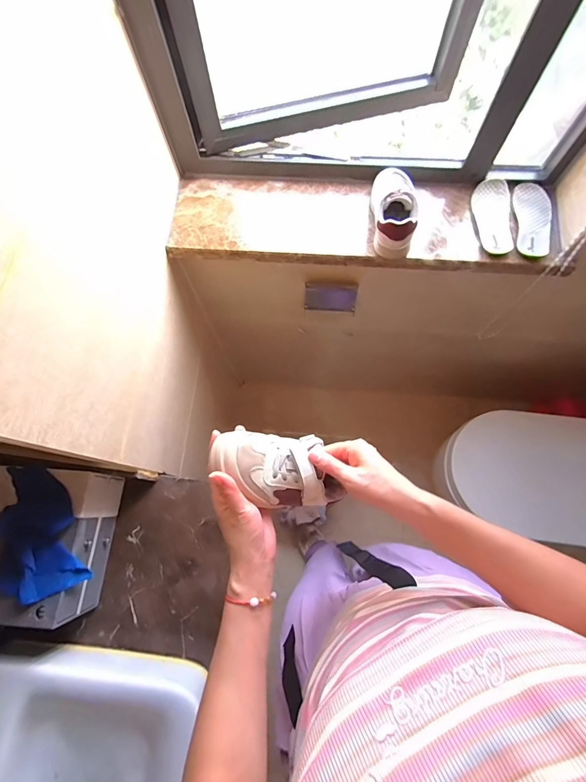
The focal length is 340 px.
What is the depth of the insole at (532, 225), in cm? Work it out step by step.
Opposite edges: (530, 182), (536, 259)
True span ≈ 15.2 cm
Span in the image = √((536 - 530)² + (259 - 182)²) = 77 px
Distance = focal length × true span / span in the image = 340 × 15.2 / 77 = 67.1 cm
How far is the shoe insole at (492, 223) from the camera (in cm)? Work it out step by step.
Opposite edges: (488, 180), (494, 257)
True span ≈ 15.3 cm
Span in the image = √((494 - 488)² + (257 - 180)²) = 77 px
Distance = focal length × true span / span in the image = 340 × 15.3 / 77 = 67.6 cm
